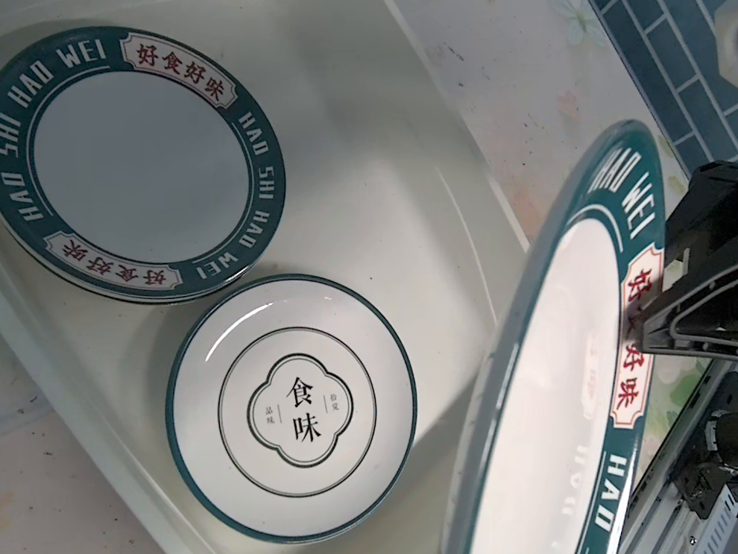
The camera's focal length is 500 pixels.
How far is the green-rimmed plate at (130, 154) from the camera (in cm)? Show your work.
True size ≈ 18.0 cm
Edges: (66, 278), (192, 49)
Size in the image = √((192 - 66)² + (278 - 49)²) = 261 px
Distance from the camera = focal length · true size / size in the image = 500 · 18.0 / 261 = 34.5 cm
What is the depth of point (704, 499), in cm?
59.7
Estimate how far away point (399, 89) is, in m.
0.421
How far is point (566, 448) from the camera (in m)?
0.180
